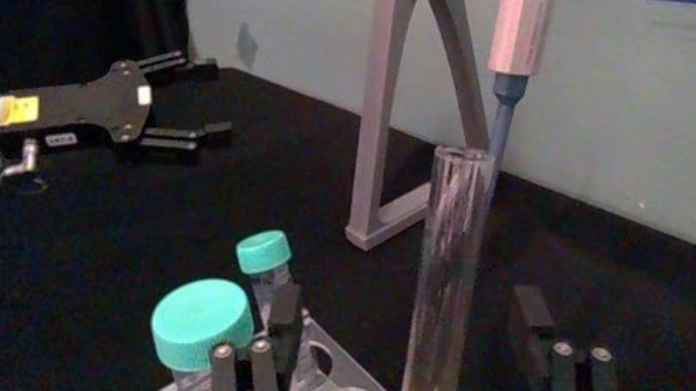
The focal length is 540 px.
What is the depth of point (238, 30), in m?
0.860
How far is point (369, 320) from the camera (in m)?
0.352
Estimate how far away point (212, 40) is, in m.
0.949
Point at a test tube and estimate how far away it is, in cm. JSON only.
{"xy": [463, 169], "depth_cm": 16.0}
